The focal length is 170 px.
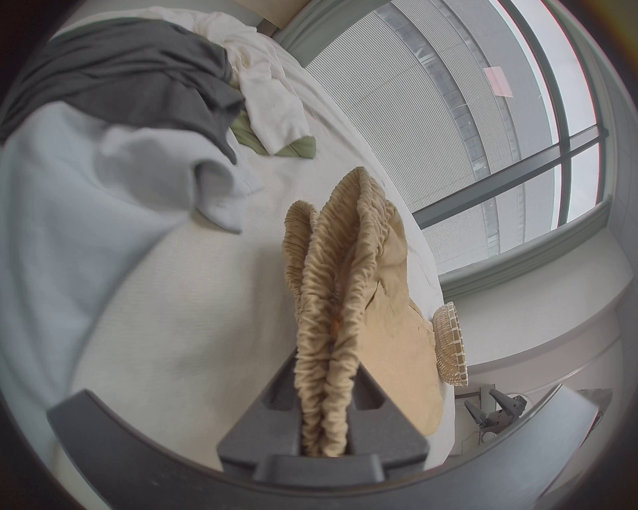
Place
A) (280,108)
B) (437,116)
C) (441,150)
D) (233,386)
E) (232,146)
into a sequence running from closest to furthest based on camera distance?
1. (233,386)
2. (232,146)
3. (280,108)
4. (437,116)
5. (441,150)

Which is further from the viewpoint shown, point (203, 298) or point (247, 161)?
point (247, 161)

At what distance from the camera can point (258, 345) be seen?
0.324 ft

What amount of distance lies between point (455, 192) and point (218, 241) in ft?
5.166

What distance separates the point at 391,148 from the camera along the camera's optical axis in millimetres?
976

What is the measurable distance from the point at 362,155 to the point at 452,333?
57.9 cm

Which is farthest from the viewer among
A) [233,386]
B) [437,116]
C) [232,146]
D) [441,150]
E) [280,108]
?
[441,150]

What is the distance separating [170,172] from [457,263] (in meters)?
1.973

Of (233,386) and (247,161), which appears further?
(247,161)

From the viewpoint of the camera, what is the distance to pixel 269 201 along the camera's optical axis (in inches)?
5.87

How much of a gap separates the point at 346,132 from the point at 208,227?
0.535 m

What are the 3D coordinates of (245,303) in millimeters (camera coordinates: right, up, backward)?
(-47, -32, -103)

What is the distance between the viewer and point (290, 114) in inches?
6.96

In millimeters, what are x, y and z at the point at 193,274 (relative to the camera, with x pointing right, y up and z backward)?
(-72, -11, -85)

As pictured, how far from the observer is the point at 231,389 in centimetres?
7.6

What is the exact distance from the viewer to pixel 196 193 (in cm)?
8.5

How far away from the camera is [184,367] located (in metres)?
0.064

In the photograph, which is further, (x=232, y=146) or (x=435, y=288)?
(x=435, y=288)

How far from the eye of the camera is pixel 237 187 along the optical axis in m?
0.098

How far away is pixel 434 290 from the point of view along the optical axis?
2.370 feet

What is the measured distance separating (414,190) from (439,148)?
1.177 feet

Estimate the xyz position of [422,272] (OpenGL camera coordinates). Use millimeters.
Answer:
(392, -67, -587)

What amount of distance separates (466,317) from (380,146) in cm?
182.8
